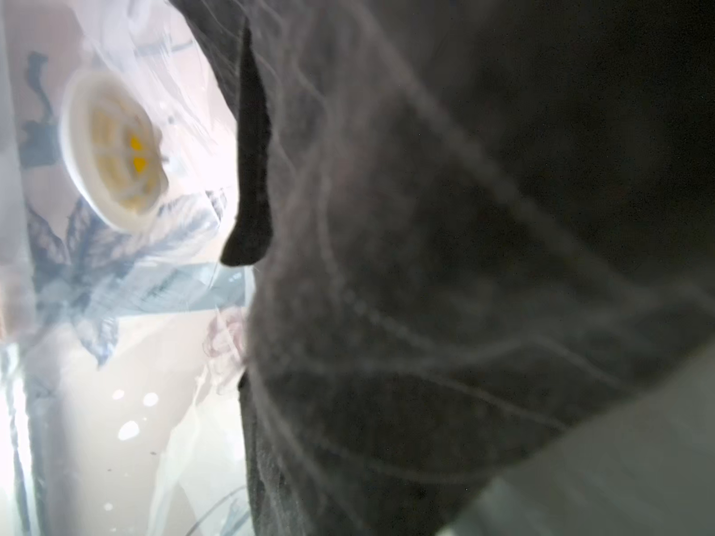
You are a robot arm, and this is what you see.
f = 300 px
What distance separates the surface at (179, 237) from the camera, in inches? Around 21 inches.
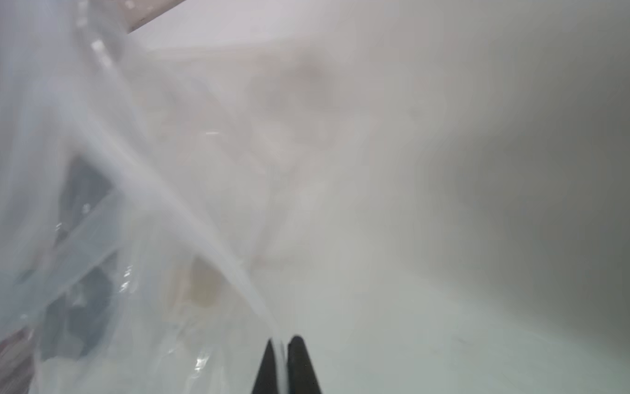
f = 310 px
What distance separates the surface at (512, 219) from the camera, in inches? Around 6 inches.
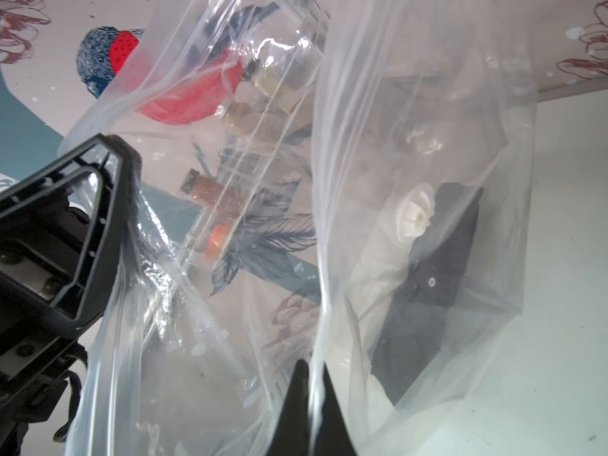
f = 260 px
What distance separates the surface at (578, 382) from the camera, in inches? Around 11 inches.
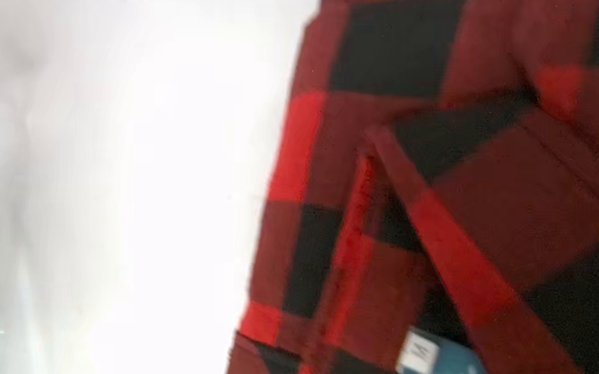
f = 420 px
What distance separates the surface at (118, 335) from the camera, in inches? Around 8 inches.
